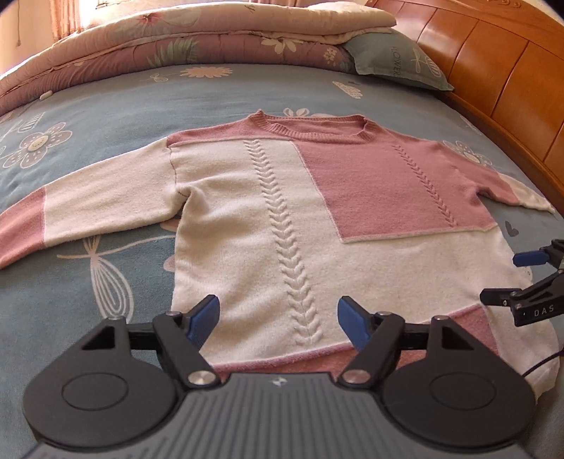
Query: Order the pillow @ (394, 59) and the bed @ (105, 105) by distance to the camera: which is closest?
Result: The bed is closer.
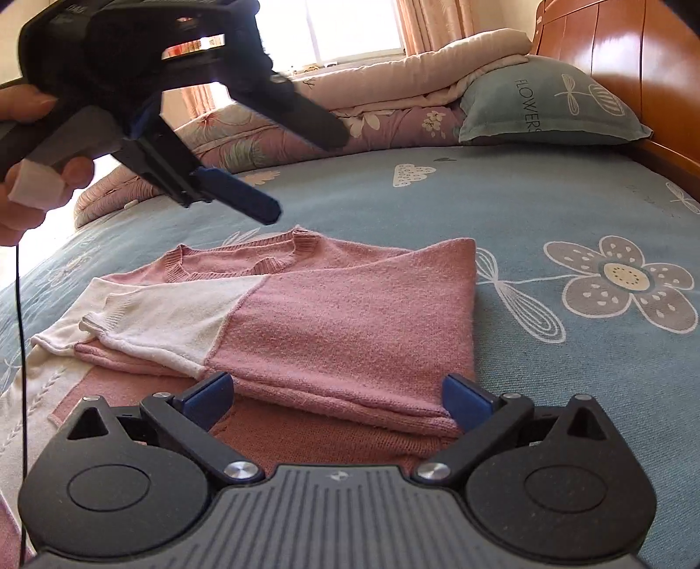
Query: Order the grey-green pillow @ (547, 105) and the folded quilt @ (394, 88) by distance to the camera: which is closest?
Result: The grey-green pillow is closer.
